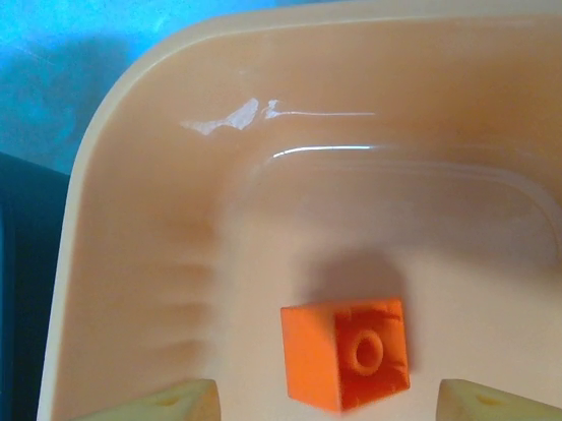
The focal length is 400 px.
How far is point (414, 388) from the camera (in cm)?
14.2
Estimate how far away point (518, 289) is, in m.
0.133
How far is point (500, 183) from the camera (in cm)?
13.4
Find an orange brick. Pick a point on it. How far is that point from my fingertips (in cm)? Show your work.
Where the fingertips would meet: pixel (328, 399), depth ≈ 9.3 cm
Orange brick: pixel (347, 361), depth ≈ 12.2 cm
Forward = object depth − fingertip depth = 12.2 − 9.3 = 2.9 cm
Right of the fingertips ≈ 0.6 cm
Down from the fingertips ≈ -0.1 cm
Total distance = √(forward² + right² + down²) = √(2.9² + 0.6² + (-0.1)²) = 3.0 cm
